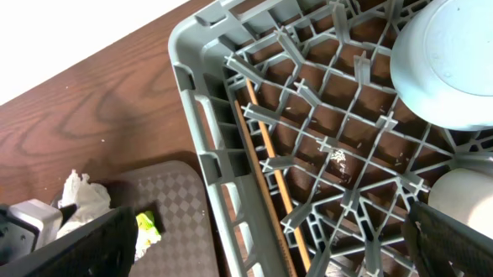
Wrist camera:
The lateral offset of the thin wooden chopstick near (x=282, y=187) from the gripper fingertips is seventeen millimetres right.
Along the gripper's pointing direction, the thin wooden chopstick near (x=282, y=187) lies ahead of the fingertips by one hundred seventy-four millimetres.
